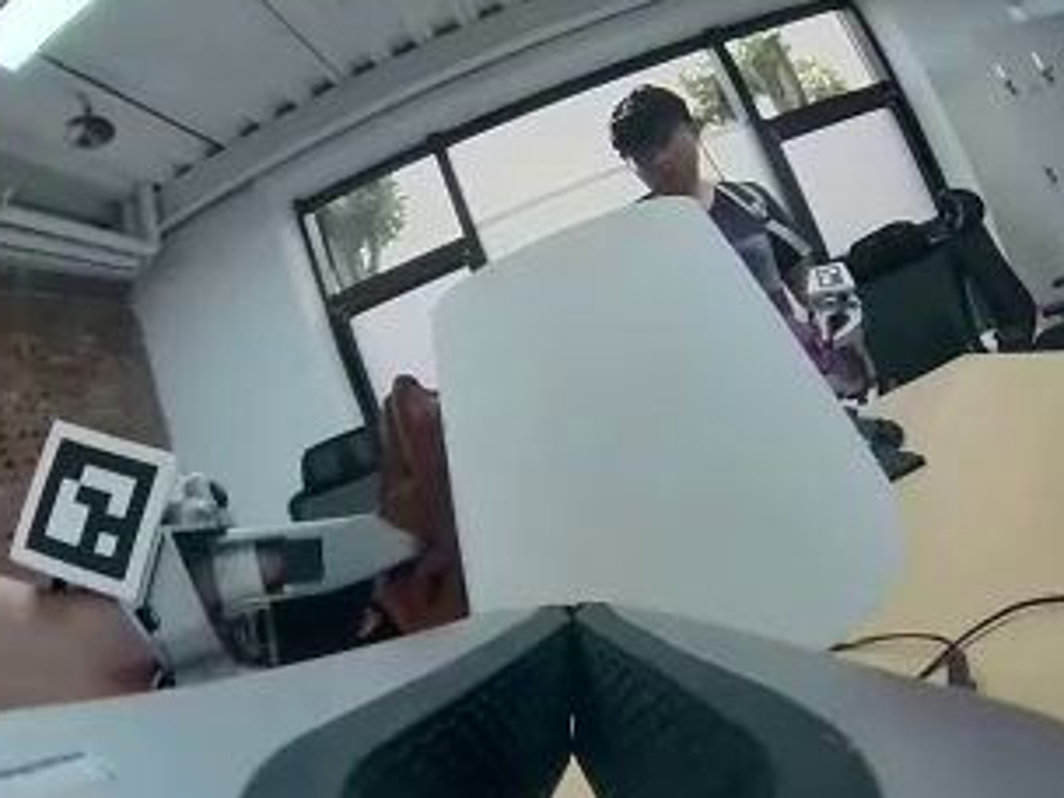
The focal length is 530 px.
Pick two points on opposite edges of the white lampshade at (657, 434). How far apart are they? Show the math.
True size ≈ 15.0 cm
Edges: (449, 463), (840, 409)
Apparent size = √((840 − 449)² + (463 − 409)²) = 395 px
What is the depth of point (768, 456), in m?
0.17
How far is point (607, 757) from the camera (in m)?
0.09
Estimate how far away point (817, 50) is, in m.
2.69
